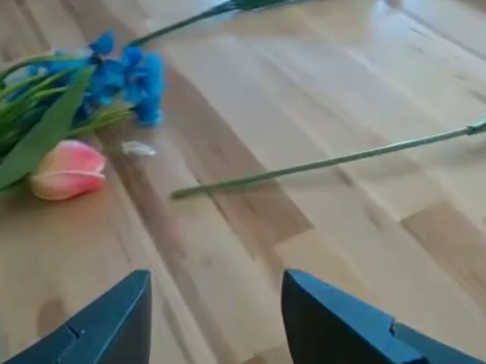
Q: Turning the picture 90 degrees clockwise into portrait, which half would hold the broad green leaf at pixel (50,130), the bottom or top? Return JSON.
A: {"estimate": "top"}
Q: Is there more horizontal room between the broad green leaf and the right edge of the photo than between it and the left edge? Return JSON.
A: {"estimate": "yes"}
